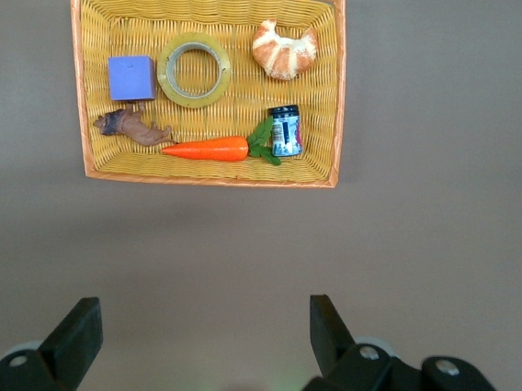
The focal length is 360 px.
**Going left to right through the image, is the croissant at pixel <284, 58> the first of the croissant and the tape you would count?**
No.

**Which direction, right or left as seen in the image, should the croissant be nudged to get it farther from the cube at pixel <130, 72>?**
Right.

**From the point of view of a person staring straight into this camera, is the cube at pixel <130, 72> toward their right or left?**
Right.

